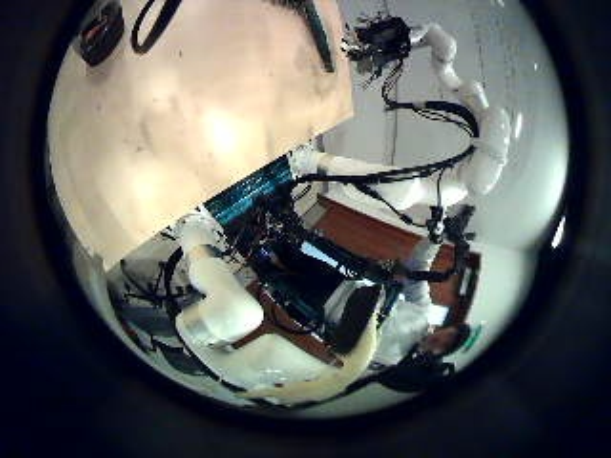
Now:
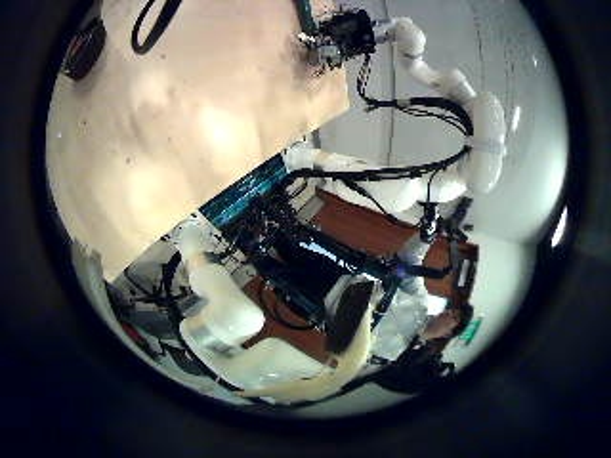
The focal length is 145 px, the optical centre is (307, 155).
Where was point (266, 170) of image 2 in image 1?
[271, 171]
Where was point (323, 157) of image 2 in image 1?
[328, 159]
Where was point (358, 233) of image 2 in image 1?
[359, 241]
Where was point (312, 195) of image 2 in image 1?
[314, 202]
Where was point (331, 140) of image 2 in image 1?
[335, 144]
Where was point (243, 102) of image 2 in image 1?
[252, 103]
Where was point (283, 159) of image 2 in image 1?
[289, 161]
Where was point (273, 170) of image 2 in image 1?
[278, 172]
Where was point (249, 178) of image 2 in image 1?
[253, 178]
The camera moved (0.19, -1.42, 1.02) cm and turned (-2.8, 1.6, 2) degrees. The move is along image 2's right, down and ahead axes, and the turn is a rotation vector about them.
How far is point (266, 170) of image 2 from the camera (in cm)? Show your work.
Same point in image 1: (271, 171)
Lens distortion: small
Without the rotation = (271, 171) rotated by (2.8, -1.6, -2) degrees = (267, 165)
Shift in y = 165 - 170 = -5 px, too small to triangulate
Estimated depth ~ 48.6 cm
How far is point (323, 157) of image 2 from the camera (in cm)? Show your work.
Same point in image 1: (328, 159)
Lens distortion: small
Without the rotation = (328, 159) rotated by (2.8, -1.6, -2) degrees = (324, 151)
Shift in y = 151 - 157 = -6 px, too small to triangulate
Estimated depth ~ 46.4 cm
